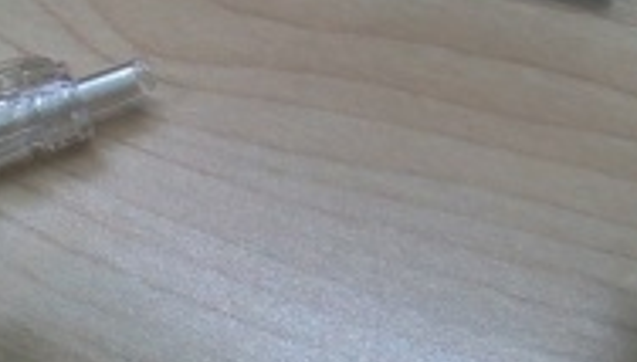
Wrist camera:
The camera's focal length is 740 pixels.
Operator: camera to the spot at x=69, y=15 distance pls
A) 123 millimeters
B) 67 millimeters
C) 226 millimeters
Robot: A
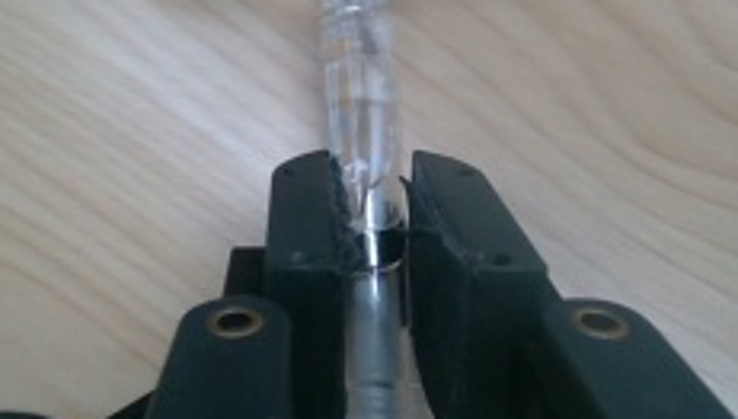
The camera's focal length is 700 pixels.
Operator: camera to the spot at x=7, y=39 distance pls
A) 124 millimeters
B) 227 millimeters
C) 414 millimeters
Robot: A
